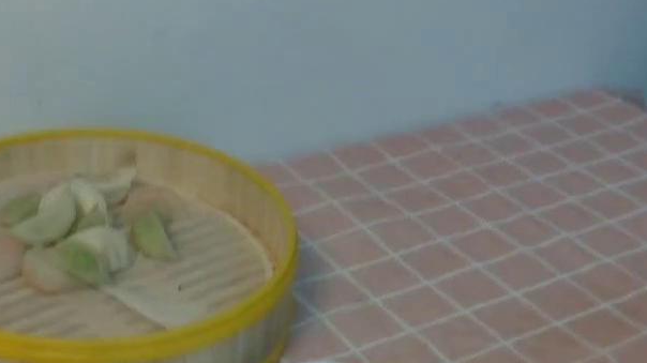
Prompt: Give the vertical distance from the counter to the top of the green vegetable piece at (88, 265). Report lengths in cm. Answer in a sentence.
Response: Measured up from the counter, the highest point of the green vegetable piece at (88, 265) is at 5.2 centimetres.

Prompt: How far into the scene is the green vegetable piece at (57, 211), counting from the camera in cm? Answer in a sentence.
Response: The estimated depth of the green vegetable piece at (57, 211) from the camera is 63.2 centimetres.

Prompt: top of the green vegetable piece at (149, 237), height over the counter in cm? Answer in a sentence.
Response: Measured up from the counter, the highest point of the green vegetable piece at (149, 237) is at 4.7 centimetres.

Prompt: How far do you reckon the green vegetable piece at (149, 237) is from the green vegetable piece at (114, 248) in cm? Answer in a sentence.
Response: The distance separating the green vegetable piece at (149, 237) and the green vegetable piece at (114, 248) is roughly 3.0 centimetres.

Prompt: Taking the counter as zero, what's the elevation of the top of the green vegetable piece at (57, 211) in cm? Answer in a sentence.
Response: The top of the green vegetable piece at (57, 211) is 6.0 centimetres above the counter.

